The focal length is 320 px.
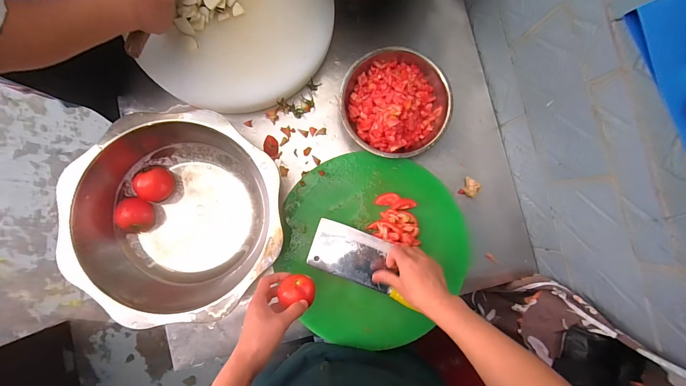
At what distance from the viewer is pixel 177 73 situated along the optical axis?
0.67 meters

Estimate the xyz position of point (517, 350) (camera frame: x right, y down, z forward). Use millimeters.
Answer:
(221, 200, 403)

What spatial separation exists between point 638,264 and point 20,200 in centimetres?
191.9

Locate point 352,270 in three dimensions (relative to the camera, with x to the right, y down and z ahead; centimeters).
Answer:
(1.9, 15.5, 63.3)

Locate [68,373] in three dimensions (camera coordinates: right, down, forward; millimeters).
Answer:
(-1054, 692, 1221)

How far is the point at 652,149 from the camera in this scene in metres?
0.43

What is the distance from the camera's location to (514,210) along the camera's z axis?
0.73 meters

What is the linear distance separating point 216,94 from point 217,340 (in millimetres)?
524

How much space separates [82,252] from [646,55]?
0.93 meters

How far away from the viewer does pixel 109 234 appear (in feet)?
2.07

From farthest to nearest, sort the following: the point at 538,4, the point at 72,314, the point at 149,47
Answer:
the point at 72,314 → the point at 149,47 → the point at 538,4

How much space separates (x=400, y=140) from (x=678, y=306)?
1.591 ft

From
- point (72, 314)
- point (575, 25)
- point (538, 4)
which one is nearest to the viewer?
point (575, 25)

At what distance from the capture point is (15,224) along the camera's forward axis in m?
1.26

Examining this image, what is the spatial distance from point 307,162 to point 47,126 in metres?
1.30

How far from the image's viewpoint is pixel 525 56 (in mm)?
595

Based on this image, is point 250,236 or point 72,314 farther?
point 72,314

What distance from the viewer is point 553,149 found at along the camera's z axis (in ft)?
1.93

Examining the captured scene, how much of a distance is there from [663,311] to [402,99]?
530 millimetres

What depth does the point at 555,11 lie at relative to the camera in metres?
0.51

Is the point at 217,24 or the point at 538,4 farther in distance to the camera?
the point at 217,24

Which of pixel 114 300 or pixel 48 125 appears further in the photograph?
pixel 48 125

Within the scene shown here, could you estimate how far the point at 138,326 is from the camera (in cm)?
56.9
